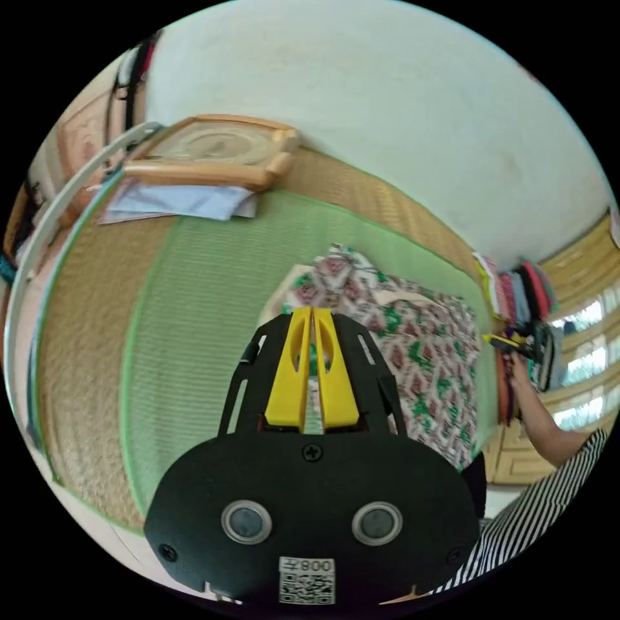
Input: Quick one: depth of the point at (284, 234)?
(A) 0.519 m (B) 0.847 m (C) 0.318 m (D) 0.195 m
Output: C
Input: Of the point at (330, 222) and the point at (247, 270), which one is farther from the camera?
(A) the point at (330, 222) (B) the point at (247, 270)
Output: A
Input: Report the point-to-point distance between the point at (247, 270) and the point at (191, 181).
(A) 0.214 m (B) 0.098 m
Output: A
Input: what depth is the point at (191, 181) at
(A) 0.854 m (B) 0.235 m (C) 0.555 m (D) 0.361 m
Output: B
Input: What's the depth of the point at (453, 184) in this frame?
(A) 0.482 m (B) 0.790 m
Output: A
